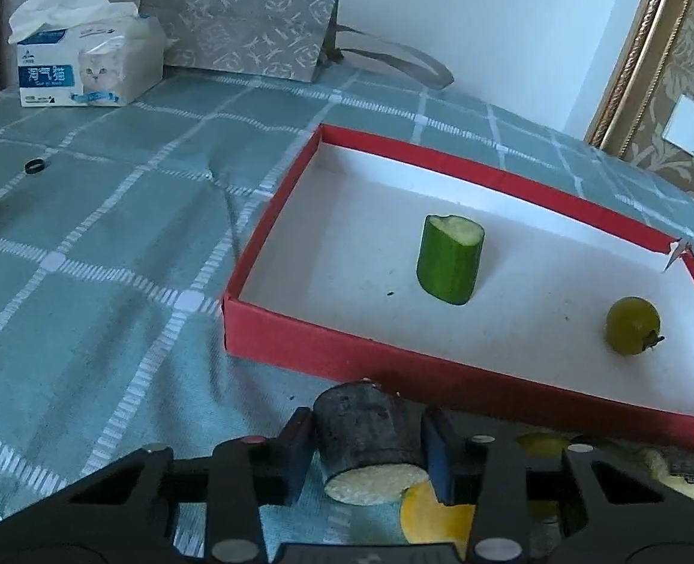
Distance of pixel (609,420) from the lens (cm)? ~16.9 cm
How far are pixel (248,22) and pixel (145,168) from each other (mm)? ~247 mm
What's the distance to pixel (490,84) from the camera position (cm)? ~69.6 cm
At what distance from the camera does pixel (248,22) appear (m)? ~0.422 m
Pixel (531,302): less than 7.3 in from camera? No
